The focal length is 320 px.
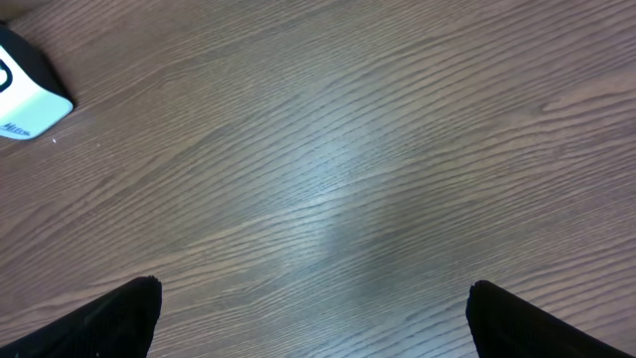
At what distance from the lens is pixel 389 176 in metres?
0.368

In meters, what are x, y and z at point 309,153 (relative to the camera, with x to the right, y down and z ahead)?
(-0.006, -0.028, 0.380)

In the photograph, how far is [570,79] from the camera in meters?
0.348

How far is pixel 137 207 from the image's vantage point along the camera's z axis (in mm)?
405

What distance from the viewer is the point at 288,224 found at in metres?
0.380

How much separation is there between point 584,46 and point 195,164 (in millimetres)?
462

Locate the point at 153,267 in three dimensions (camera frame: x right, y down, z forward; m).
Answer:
(-0.202, 0.111, 0.400)

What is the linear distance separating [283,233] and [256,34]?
0.797 feet

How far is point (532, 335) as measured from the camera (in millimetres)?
68

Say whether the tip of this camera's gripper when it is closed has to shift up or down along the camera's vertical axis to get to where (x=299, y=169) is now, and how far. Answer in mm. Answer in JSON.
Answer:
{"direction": "up", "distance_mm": 44}

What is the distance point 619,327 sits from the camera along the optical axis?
0.334 metres

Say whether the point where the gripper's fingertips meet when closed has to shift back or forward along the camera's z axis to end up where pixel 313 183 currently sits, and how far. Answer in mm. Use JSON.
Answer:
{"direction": "forward", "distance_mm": 284}

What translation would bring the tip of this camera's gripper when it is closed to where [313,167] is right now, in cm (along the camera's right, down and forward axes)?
(-0.2, -4.7, 28.4)

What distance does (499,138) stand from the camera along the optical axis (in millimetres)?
355

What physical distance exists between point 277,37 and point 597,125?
1.214 ft

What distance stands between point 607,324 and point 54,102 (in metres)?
0.676

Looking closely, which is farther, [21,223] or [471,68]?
[21,223]

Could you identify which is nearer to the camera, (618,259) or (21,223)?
(618,259)

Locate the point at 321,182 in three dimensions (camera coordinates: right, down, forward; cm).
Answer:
(0.7, 0.6, 37.7)

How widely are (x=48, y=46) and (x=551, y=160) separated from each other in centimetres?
63.8

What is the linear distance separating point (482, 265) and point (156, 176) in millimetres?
399

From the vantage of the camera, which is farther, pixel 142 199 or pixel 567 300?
pixel 142 199

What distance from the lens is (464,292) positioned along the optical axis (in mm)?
354

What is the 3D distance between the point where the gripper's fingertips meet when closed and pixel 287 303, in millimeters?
307

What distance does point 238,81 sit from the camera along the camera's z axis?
393mm
